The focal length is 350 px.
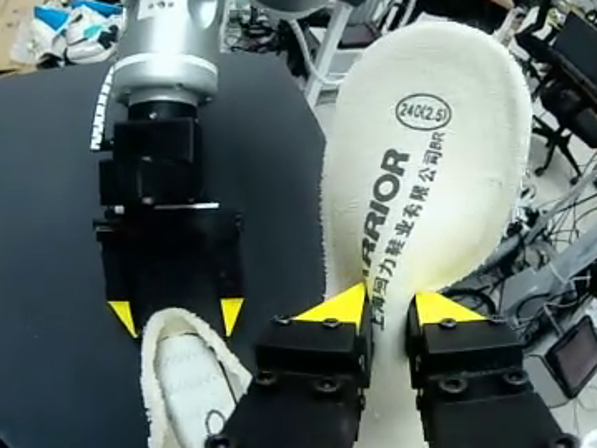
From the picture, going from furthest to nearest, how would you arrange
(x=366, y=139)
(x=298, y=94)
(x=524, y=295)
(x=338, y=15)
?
(x=338, y=15), (x=524, y=295), (x=298, y=94), (x=366, y=139)

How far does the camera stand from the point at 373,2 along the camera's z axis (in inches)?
61.56

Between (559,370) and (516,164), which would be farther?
(559,370)

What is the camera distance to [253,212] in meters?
0.392

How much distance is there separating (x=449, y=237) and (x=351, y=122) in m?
0.049

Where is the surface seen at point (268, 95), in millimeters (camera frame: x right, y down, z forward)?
(-51, -189, 508)

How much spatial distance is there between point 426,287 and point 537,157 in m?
2.452

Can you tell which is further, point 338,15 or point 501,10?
point 501,10

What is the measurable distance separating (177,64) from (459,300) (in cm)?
119.0

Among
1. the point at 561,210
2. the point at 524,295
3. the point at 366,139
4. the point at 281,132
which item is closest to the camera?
the point at 366,139

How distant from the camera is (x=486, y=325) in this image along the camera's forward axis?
3.06 inches

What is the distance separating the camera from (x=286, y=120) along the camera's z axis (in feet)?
1.598

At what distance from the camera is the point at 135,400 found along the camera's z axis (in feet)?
0.845

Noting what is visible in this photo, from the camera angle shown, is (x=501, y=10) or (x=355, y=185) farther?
(x=501, y=10)

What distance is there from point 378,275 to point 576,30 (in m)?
1.646

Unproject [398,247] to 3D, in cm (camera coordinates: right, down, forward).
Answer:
(3.0, 0.7, 10.4)

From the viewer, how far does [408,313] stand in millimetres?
103

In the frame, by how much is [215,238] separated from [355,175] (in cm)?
19.5

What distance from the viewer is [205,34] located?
9.85 inches

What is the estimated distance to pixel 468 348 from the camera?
70mm

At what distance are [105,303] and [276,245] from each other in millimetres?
193

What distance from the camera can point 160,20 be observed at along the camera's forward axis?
22.5 cm

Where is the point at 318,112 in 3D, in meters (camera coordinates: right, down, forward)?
(0.091, -0.563, 1.727)
